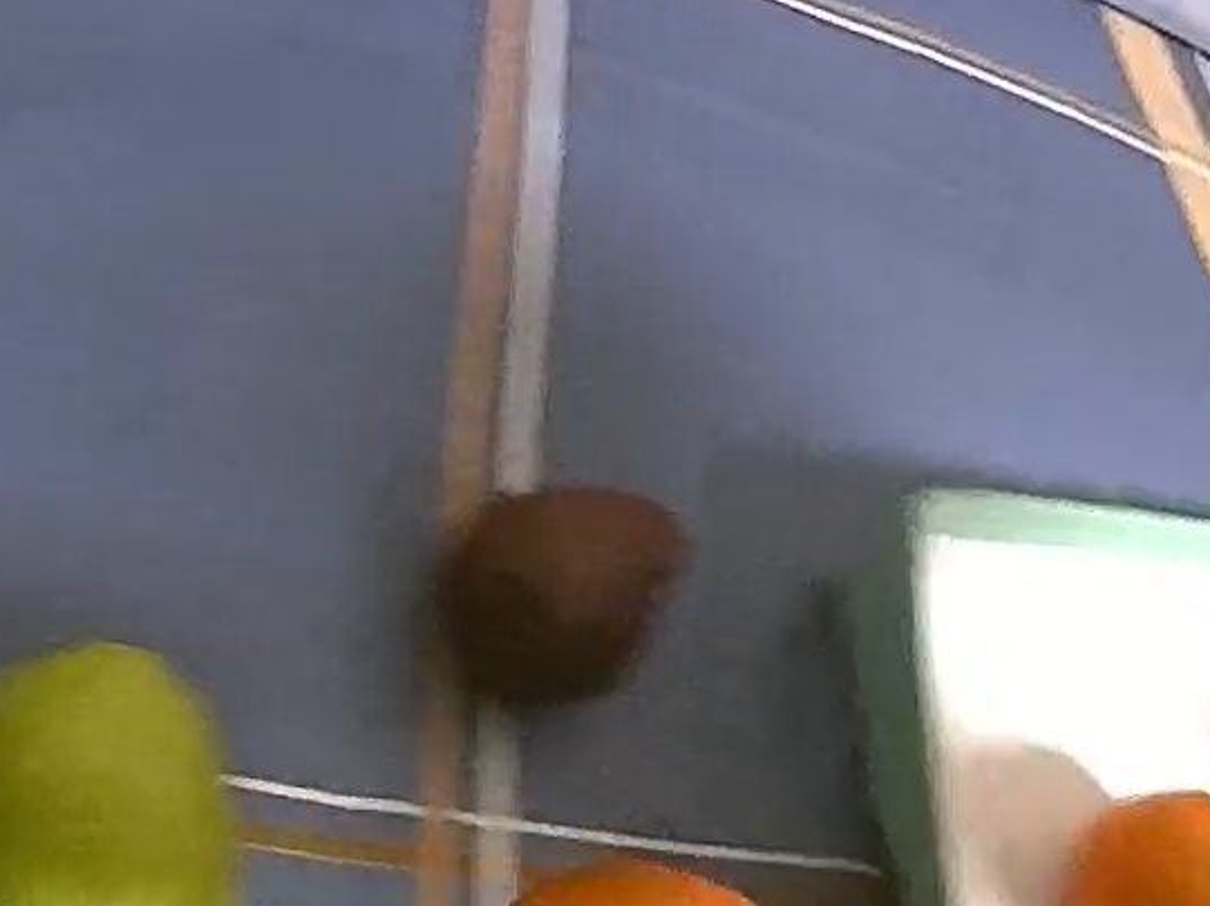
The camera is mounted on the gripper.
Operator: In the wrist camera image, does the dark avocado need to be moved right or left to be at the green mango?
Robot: Left.
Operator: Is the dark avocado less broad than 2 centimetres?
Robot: No.
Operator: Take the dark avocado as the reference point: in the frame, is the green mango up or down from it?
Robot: Down.
